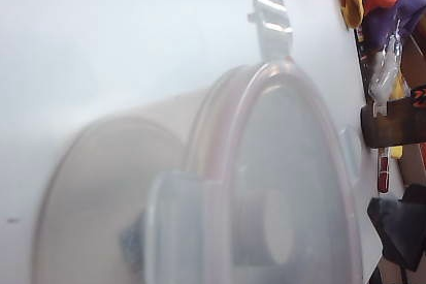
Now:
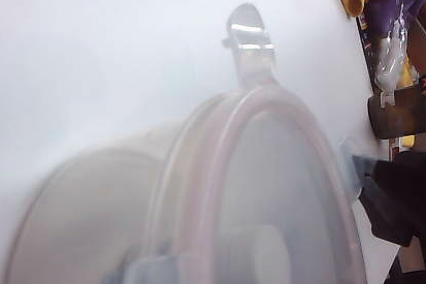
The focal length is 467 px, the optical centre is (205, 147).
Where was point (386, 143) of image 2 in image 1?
[375, 152]
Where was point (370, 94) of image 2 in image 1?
[363, 104]
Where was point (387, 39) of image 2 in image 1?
[382, 53]
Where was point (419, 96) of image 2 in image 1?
[410, 108]
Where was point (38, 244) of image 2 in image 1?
[68, 191]
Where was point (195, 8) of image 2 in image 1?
[211, 0]
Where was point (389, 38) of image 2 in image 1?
[384, 52]
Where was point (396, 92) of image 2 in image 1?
[388, 103]
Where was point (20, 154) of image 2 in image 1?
[56, 109]
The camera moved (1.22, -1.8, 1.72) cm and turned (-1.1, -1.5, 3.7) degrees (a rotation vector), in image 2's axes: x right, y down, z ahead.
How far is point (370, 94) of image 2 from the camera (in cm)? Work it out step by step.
Same point in image 1: (363, 104)
Lens distortion: small
With the camera's turn undone = (363, 104) rotated by (1.1, 1.5, -3.7) degrees = (374, 84)
Parallax in y = 84 - 94 = -10 px
Pixels from centre = 84 - 147 = -63 px
Depth = (focal length * move down - pixels from centre * move ahead) / parallax = (467 * (-1.8) - (-63) * 1.72) / (-10) = (-840.6 - (-108.36)) / (-10) = -732.24 / (-10) = 73.2 cm
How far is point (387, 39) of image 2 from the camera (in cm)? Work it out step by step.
Same point in image 1: (382, 53)
Lens distortion: small
With the camera's turn undone = (382, 53) rotated by (1.1, 1.5, -3.7) degrees = (390, 31)
Parallax in y = 31 - 39 = -8 px, too small to triangulate
Depth ≈ 75.4 cm
